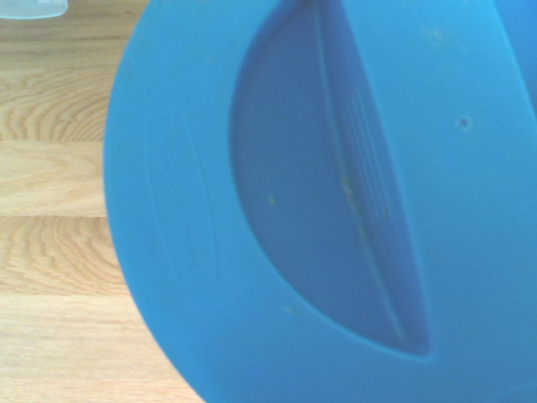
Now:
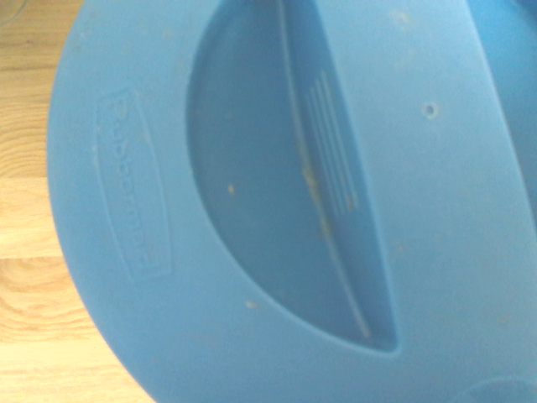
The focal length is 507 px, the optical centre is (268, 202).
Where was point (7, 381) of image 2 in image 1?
[104, 330]
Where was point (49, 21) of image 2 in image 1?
out of view
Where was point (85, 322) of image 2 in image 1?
hidden
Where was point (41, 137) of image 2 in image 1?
hidden
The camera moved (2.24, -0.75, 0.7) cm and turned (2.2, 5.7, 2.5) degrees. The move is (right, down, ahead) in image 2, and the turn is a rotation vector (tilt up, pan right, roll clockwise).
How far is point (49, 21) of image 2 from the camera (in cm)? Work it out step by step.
Same point in image 1: out of view, so can't triangulate
Estimated depth ≈ 34.9 cm
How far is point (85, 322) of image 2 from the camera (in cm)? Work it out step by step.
Same point in image 1: hidden, so can't triangulate
Estimated depth ≈ 31.6 cm
